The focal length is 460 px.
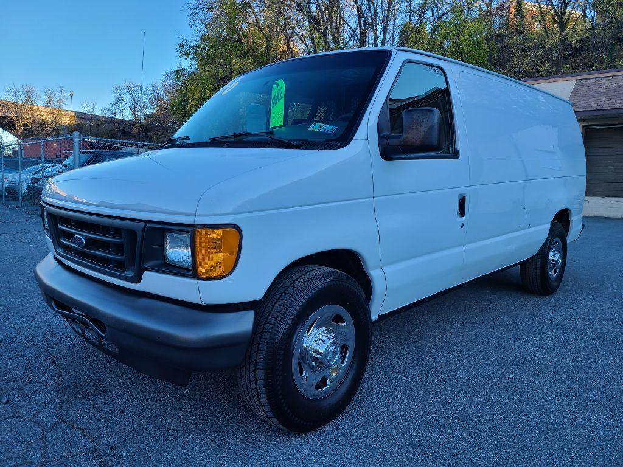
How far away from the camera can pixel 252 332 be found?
81.6 inches

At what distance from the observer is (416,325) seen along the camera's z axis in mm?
4066

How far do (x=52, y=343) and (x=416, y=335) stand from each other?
112 inches

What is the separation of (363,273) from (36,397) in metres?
2.06

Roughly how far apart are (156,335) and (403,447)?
53.5 inches

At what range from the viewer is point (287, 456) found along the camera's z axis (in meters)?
2.25

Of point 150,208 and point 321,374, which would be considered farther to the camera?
point 321,374

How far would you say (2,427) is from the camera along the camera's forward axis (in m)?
2.40

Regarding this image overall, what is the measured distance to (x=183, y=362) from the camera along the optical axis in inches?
79.4

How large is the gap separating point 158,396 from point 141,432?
0.37 m

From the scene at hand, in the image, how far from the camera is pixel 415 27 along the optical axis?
1722 cm

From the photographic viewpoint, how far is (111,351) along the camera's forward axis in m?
2.34

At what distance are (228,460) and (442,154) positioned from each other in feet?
7.57

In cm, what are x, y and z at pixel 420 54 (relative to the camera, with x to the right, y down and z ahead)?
(74, -123, 313)

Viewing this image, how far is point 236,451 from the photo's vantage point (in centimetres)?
228

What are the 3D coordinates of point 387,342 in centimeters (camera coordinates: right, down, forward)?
(61, 88, 367)

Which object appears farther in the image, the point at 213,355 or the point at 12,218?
the point at 12,218

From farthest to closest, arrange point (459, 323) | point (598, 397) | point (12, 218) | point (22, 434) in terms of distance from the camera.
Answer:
point (12, 218) > point (459, 323) > point (598, 397) > point (22, 434)

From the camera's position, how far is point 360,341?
8.63 feet

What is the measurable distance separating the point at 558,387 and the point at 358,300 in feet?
5.11

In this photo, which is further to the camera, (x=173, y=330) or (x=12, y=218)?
(x=12, y=218)

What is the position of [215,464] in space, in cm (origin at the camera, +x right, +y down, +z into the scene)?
(-46, 110, 219)

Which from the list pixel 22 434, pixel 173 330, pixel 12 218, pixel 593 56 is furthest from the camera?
pixel 593 56
